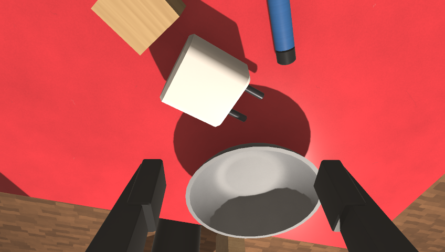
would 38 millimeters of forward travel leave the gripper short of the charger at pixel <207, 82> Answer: yes
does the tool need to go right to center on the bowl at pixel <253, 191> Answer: yes
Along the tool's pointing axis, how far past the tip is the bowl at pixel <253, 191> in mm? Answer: 78
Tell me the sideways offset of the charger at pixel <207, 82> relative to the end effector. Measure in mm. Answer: left: 14
